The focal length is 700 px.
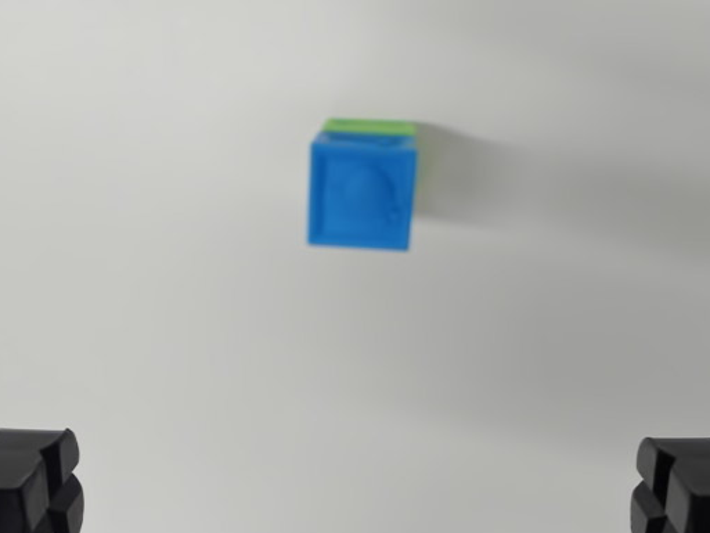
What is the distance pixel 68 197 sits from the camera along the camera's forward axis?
0.470 metres

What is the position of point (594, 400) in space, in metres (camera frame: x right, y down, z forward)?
(0.172, 0.097, 0.501)

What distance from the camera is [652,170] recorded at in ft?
1.488

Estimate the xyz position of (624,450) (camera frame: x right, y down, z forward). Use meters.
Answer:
(0.198, 0.135, 0.512)

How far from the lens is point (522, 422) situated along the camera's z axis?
1.666 feet

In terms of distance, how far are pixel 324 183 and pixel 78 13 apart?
0.207m

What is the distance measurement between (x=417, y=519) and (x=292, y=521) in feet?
0.311

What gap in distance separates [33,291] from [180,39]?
20.0 cm

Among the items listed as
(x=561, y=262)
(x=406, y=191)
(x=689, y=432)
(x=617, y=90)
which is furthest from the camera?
(x=689, y=432)

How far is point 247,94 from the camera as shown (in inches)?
17.62

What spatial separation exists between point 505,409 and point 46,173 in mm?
353

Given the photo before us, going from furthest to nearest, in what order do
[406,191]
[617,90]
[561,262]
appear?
[561,262] → [617,90] → [406,191]

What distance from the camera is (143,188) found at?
46.6 cm

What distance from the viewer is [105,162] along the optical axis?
462 mm

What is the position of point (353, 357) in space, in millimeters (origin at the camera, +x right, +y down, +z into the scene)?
(-1, 65, 497)

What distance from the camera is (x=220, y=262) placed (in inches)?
18.87

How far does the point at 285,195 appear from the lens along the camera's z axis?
465 mm

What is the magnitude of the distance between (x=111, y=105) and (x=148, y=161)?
0.040 metres

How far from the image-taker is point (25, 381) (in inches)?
20.04

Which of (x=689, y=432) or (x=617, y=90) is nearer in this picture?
(x=617, y=90)

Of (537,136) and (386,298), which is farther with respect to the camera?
(386,298)

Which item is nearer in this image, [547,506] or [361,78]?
[361,78]

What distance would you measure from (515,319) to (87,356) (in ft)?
0.990
